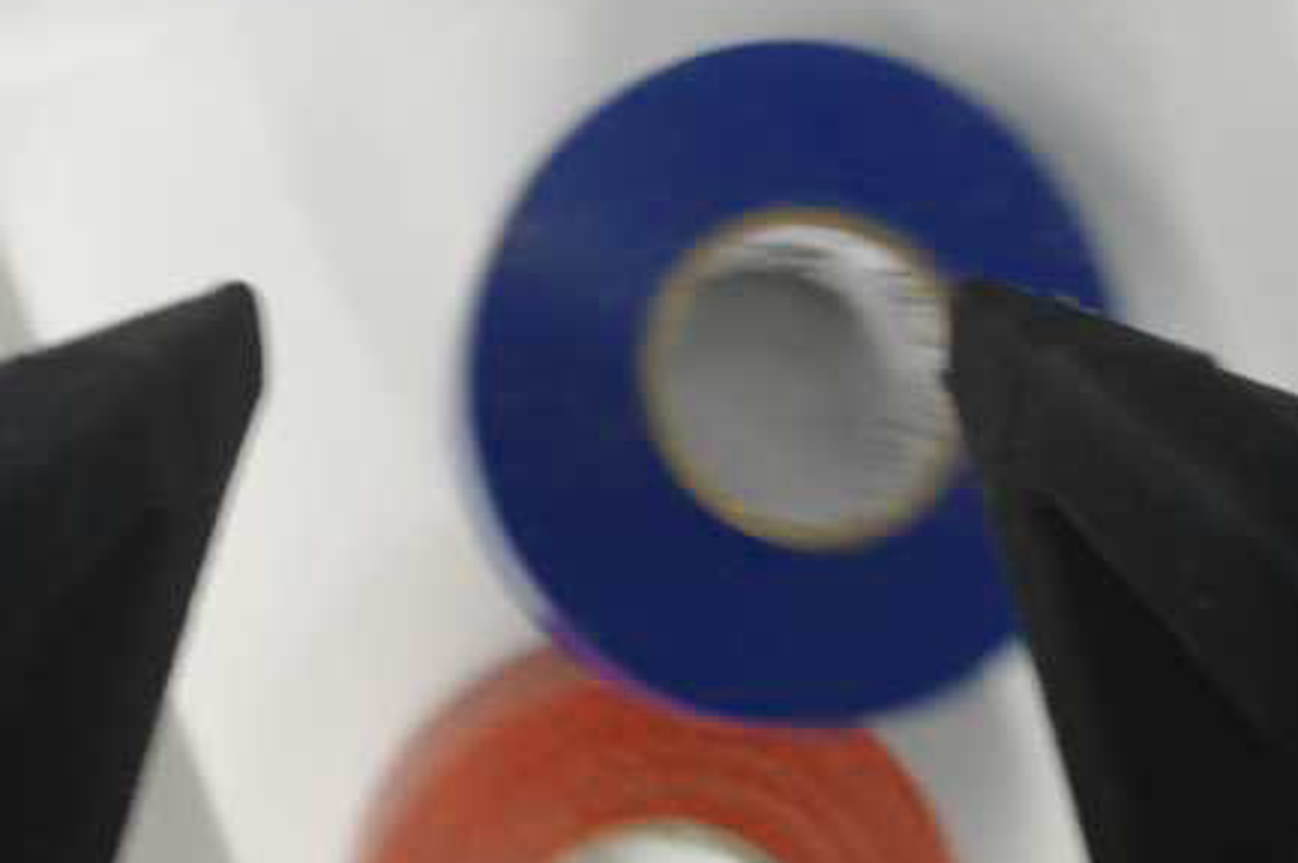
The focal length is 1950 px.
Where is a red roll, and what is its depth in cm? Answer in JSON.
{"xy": [544, 759], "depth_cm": 22.1}
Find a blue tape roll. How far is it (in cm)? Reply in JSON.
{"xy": [744, 624], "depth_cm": 20.5}
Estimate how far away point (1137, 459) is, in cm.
11.3
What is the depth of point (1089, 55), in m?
0.24
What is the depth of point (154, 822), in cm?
23.5
